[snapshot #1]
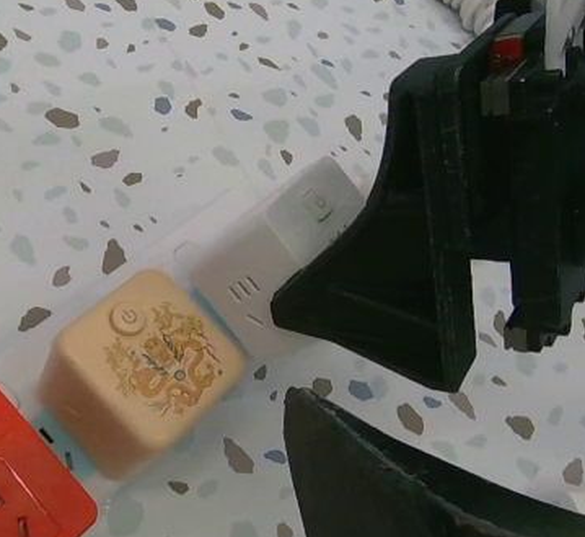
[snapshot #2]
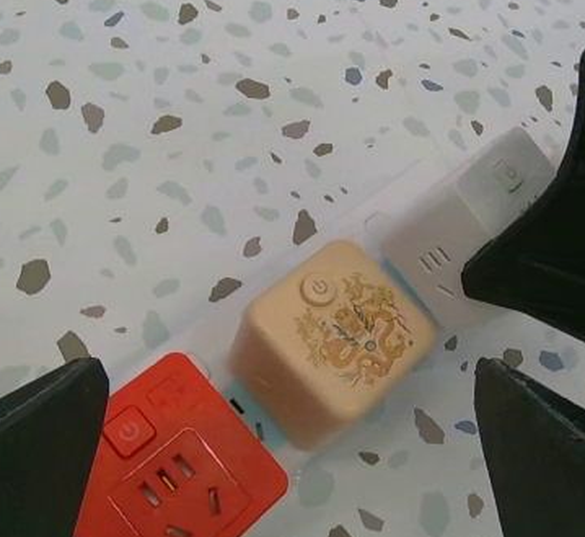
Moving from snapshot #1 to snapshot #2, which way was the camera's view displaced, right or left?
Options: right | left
left
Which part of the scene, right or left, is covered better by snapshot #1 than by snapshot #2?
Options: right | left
right
